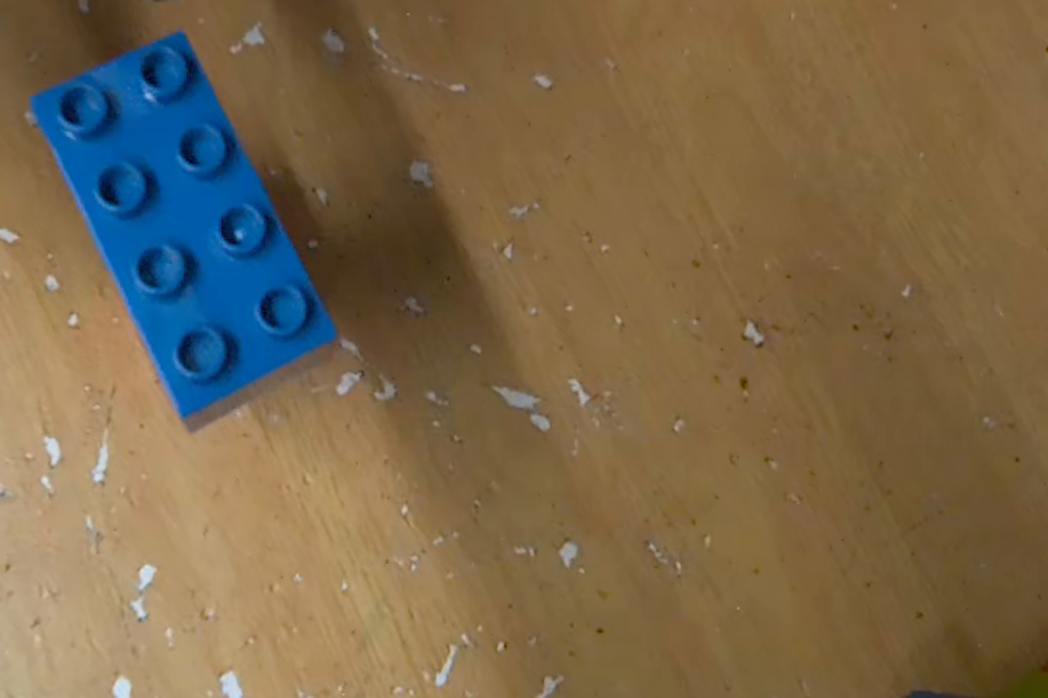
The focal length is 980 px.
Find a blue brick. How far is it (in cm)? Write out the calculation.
Location: (172, 197)
Opposite edges: (105, 66), (261, 379)
Apparent size = √((261 - 105)² + (379 - 66)²) = 350 px
Actual size ≈ 6.2 cm
Depth = focal length · actual size / apparent size = 980 · 6.2 / 350 = 17.4 cm
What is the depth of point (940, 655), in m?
0.298
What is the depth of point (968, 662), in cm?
29.9
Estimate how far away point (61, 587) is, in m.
0.271
